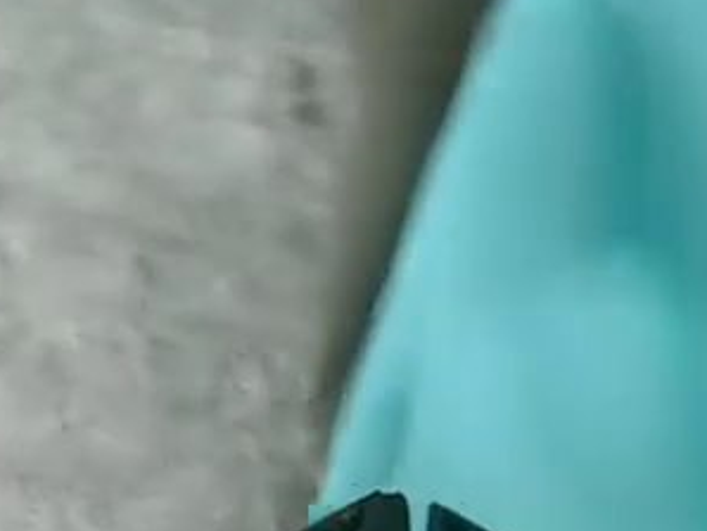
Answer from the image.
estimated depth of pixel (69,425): 21.5 cm
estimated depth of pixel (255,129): 19.0 cm
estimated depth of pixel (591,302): 17.0 cm
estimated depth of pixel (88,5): 18.6 cm
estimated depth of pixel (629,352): 17.2 cm
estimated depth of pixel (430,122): 18.2 cm
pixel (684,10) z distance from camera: 15.8 cm
